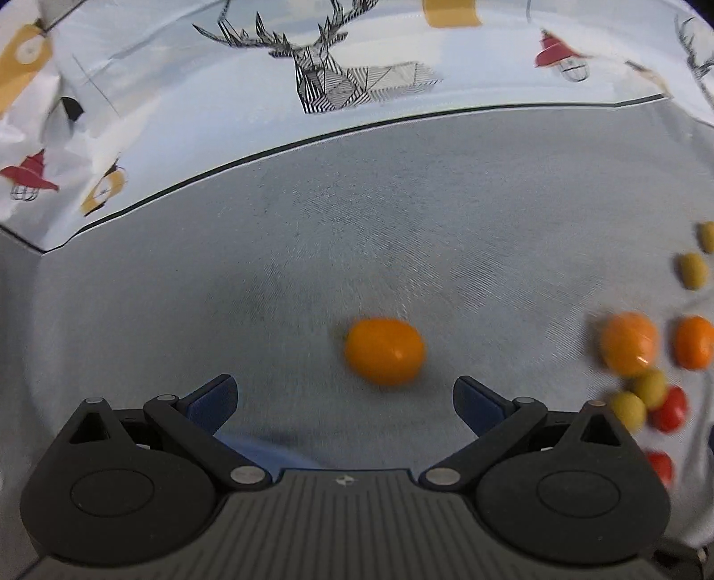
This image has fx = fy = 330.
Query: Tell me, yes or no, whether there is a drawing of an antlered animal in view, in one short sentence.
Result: Yes, a drawing of an antlered animal is in view.
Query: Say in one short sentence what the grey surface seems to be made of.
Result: The grey surface seems to be made of fabric.
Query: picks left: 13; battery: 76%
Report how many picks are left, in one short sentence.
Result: There are 13 picks left.
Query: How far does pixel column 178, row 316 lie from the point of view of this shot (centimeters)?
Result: around 18.9 centimetres
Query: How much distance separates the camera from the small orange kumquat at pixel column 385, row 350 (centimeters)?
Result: around 15.0 centimetres
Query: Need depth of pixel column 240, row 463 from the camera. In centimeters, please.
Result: around 6.5 centimetres
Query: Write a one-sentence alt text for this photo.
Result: A black two-fingered gripper hovers above a small orange fruit-like item on a grey surface, with more small round items to the right.
